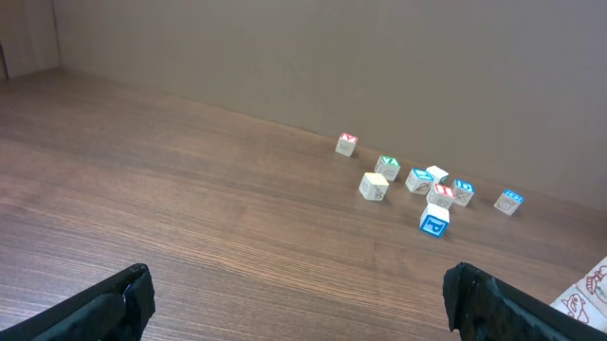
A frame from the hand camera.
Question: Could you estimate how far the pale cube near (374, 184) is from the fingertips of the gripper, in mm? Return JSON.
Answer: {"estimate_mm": 373}

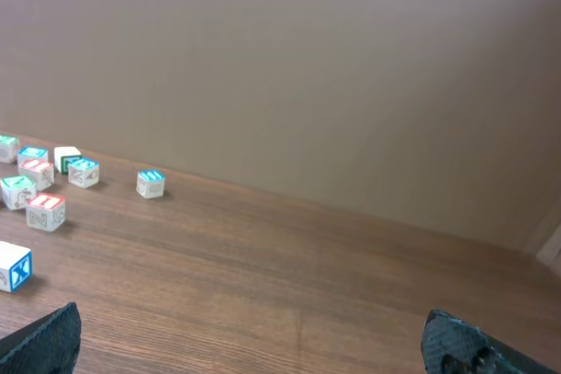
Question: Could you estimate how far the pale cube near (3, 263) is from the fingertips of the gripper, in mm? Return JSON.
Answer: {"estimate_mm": 299}

